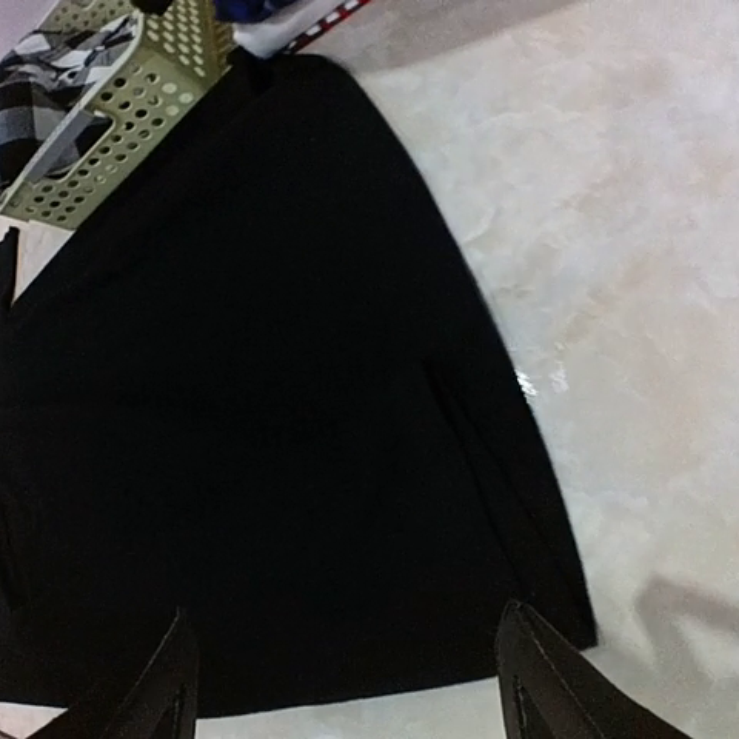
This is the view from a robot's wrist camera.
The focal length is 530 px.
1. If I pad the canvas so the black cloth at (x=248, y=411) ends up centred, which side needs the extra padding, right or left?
Left.
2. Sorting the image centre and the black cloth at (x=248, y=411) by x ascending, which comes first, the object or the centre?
The object.
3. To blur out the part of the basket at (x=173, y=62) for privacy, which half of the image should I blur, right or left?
Left.
